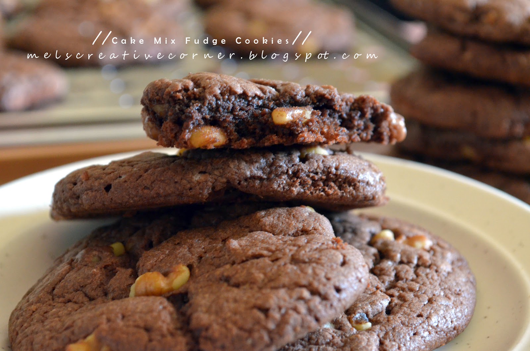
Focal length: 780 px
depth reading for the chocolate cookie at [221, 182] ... 0.157 m
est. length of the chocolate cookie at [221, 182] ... 0.068 m
